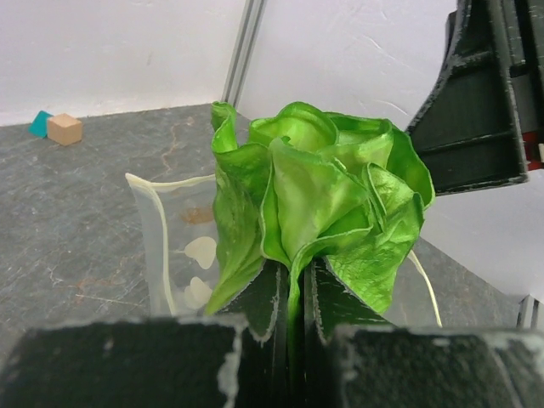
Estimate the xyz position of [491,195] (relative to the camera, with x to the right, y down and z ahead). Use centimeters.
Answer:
(36.8, -1.4, 58.3)

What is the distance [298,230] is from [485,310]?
1.791 feet

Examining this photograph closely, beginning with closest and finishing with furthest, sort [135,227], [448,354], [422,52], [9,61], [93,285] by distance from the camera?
1. [448,354]
2. [93,285]
3. [135,227]
4. [9,61]
5. [422,52]

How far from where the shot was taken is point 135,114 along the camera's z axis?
67.0 centimetres

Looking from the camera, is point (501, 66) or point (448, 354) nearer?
point (448, 354)

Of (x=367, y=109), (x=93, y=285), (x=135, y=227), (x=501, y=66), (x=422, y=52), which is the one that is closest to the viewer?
(x=501, y=66)

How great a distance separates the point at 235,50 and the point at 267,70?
82mm

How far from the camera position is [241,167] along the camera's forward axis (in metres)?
0.125

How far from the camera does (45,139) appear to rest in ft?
1.748

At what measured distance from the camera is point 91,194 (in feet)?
1.563

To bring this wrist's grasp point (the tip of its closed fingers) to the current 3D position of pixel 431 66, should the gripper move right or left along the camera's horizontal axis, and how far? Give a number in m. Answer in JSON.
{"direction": "right", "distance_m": 0.253}

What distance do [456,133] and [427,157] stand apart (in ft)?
0.058

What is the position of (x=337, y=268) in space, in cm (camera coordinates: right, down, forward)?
(2.2, 2.1, 11.8)

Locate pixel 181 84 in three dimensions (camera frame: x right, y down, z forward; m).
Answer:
(-0.179, -0.238, 0.750)

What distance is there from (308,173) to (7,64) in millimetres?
575

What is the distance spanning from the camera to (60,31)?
53.9cm

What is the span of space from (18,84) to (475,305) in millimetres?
732

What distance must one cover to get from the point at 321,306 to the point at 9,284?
37.0 cm

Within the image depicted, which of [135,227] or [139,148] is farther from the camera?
[139,148]

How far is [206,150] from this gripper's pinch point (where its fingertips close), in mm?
524

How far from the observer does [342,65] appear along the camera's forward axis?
0.684 m

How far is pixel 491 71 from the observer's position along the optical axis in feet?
0.533

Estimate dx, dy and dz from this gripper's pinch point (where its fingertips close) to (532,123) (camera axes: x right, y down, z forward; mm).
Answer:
(111, -57, 13)

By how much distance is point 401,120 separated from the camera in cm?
64.2

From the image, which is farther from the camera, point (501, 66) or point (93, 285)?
point (93, 285)

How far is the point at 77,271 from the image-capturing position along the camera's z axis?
0.383 m

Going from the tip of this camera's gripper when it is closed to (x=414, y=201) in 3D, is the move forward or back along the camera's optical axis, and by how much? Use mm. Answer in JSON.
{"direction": "back", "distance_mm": 21}
